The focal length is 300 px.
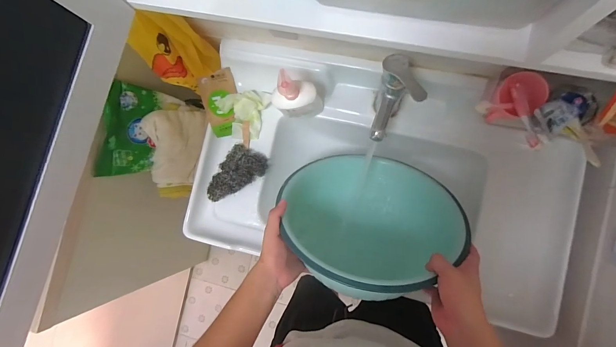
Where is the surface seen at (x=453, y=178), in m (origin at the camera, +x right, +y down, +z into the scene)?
(0.341, 0.011, 0.691)

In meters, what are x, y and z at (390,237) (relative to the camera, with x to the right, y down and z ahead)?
(0.164, 0.128, 0.586)

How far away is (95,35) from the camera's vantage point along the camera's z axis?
1.207ft

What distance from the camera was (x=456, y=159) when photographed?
27.06 inches

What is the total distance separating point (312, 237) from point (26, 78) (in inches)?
19.08

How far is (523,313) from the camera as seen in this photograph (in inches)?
23.48

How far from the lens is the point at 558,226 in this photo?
23.21 inches

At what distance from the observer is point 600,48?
11.60 inches

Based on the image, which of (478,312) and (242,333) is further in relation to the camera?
(242,333)

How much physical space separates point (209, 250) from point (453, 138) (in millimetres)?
1287

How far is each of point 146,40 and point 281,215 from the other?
48.7 cm

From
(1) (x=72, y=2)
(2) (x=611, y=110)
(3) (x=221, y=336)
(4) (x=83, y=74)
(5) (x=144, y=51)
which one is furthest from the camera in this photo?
(5) (x=144, y=51)

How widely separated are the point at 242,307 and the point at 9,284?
0.284m

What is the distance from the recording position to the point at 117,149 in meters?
0.823

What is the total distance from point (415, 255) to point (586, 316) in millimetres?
317

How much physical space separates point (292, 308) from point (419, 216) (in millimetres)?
423

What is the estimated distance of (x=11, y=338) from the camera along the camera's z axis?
0.376 m

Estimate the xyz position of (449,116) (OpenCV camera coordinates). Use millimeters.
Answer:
(318, -128, 663)

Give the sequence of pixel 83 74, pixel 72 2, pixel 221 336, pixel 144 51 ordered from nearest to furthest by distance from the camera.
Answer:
pixel 72 2 < pixel 83 74 < pixel 221 336 < pixel 144 51

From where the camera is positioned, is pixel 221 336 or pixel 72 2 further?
pixel 221 336

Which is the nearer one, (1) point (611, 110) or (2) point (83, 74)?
(2) point (83, 74)

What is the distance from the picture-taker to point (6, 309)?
0.360 metres

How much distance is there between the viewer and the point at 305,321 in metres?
0.681
